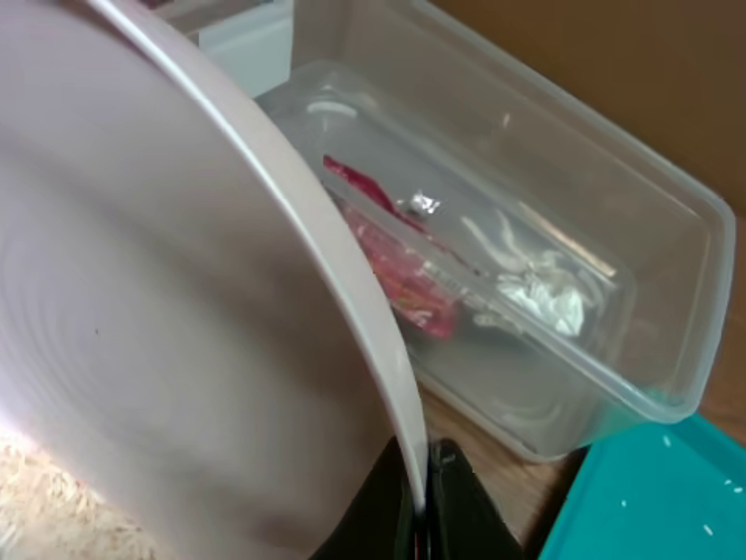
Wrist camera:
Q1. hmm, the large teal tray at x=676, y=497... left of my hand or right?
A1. The large teal tray at x=676, y=497? right.

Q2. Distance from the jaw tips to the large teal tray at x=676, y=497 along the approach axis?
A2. Around 0.148 m forward.

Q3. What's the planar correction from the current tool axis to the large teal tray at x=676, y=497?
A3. It's 0.156 m right and 0.183 m down in the gripper's frame.

